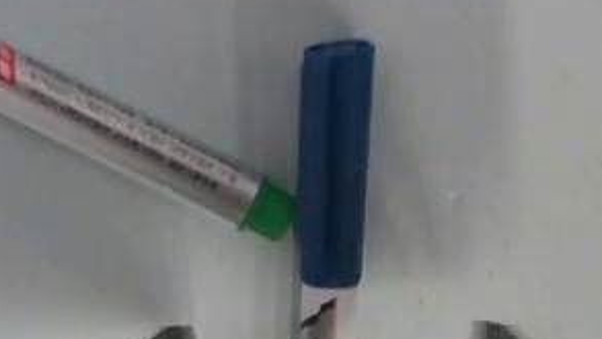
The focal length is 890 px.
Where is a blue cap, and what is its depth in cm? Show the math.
Location: (340, 62)
Opposite edges: (326, 287), (339, 42)
Size in pixels = √((339 − 326)² + (287 − 42)²) = 245 px
Actual size ≈ 4.2 cm
Distance from the camera = focal length × actual size ÷ size in pixels = 890 × 4.2 ÷ 245 = 15.3 cm
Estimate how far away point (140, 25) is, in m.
0.147
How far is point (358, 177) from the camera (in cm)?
15.1
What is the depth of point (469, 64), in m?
0.156
